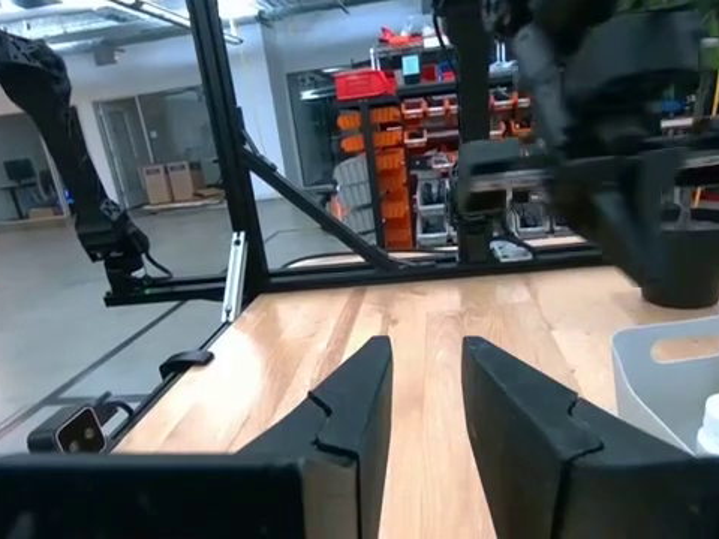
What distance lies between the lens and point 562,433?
62 mm

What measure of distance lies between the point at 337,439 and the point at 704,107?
1.982 ft

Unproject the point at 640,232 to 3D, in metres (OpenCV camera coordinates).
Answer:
(0.163, -0.021, 0.275)

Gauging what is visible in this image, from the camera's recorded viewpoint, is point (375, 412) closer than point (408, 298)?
Yes

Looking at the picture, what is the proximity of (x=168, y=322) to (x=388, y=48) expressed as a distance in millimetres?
2333

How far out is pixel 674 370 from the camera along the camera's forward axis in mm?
357

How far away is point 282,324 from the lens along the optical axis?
66.9cm

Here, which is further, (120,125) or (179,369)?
(120,125)

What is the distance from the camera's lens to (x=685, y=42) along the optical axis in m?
0.247

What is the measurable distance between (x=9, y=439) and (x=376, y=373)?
2558 mm

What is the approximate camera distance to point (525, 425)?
0.226 feet

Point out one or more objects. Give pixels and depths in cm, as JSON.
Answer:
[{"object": "basket", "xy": [659, 373], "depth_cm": 35.8}]

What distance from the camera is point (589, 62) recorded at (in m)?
0.274

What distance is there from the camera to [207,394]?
0.510m

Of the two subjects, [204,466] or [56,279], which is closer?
[204,466]

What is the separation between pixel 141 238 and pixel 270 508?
89.3cm

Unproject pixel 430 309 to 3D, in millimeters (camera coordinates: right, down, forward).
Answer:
(96, 53, 649)

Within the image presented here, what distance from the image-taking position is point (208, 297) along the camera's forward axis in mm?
829
